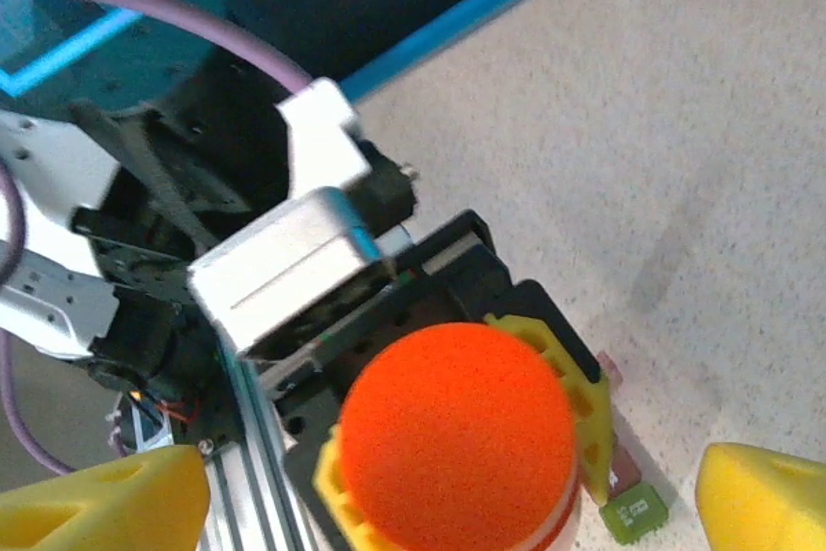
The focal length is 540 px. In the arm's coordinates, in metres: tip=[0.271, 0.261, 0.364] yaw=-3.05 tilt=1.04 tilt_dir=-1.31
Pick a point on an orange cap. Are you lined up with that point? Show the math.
Orange cap: pixel (457, 438)
Going straight down, the gripper lands at: (469, 485)
Offset right in the image ≈ -0.002 m
Offset up in the image ≈ 0.008 m
Image right, in the arm's axes = (cos(yaw), sin(yaw)) = (cos(-3.05), sin(-3.05)) = (-0.996, -0.091)
Image up, in the arm's axes = (-sin(yaw), cos(yaw)) = (0.091, -0.996)
Move = offset right × image right + offset up × image up = -0.002 × (-0.996, -0.091) + 0.008 × (0.091, -0.996) = (0.003, -0.008) m
New position = tip + move = (0.271, 0.261) + (0.003, -0.008) = (0.274, 0.253) m
Distance to move = √(0.003² + (-0.008)²) = 0.009 m
Lined up (within 0.02 m)? 0.009 < 0.02, so yes
